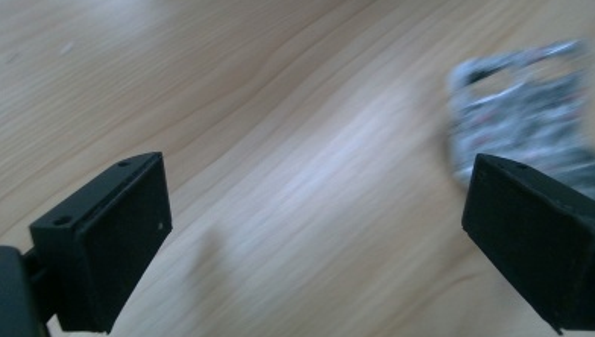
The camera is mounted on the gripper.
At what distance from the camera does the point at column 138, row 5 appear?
173 mm

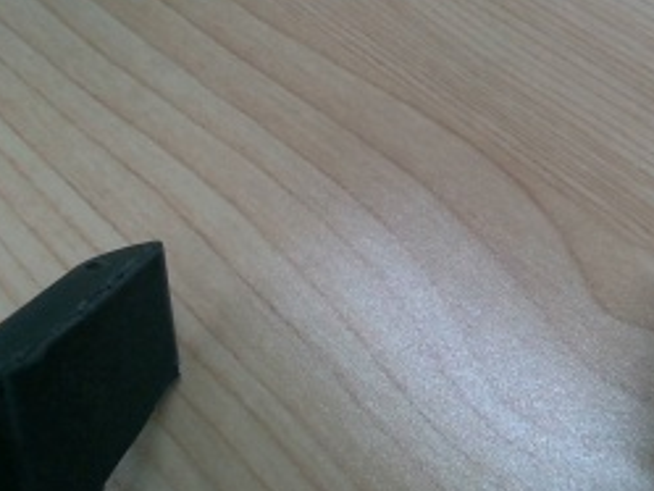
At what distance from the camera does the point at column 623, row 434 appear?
89 mm

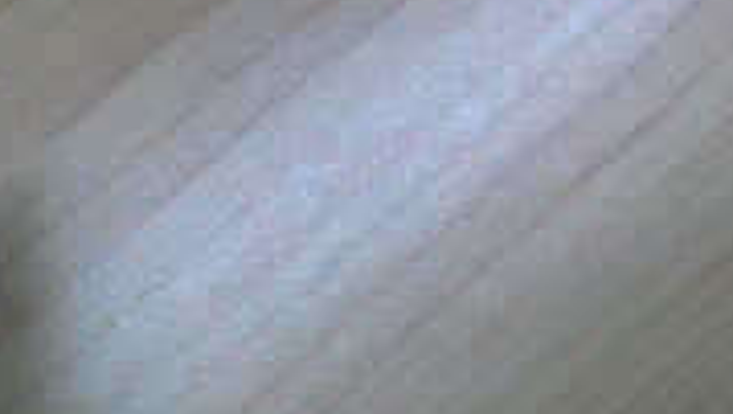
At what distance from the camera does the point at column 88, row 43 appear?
108 mm

